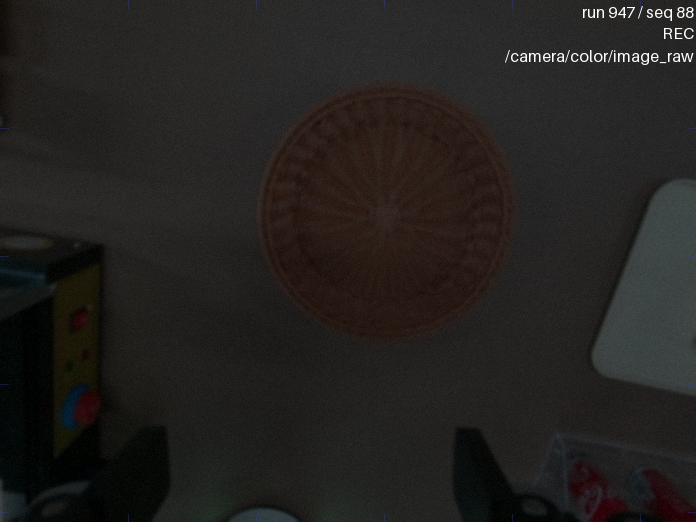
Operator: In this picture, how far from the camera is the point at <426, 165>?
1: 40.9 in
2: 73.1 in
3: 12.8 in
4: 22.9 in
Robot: 4
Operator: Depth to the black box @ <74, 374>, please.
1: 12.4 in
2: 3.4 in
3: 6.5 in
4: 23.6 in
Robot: 4
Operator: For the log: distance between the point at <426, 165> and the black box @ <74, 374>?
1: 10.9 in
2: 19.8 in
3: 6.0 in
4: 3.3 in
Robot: 2
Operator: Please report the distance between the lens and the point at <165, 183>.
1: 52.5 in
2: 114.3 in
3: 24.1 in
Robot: 3
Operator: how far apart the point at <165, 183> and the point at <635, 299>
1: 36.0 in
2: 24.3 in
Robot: 2
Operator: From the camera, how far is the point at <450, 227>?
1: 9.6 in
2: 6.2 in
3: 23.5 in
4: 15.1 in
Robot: 3
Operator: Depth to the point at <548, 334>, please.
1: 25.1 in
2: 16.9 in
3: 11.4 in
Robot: 1
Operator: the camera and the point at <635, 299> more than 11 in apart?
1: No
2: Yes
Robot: 2
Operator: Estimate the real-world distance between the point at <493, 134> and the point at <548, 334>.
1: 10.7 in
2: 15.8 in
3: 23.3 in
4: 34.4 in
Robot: 1
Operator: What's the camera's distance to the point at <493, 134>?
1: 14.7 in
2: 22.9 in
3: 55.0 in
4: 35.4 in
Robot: 2
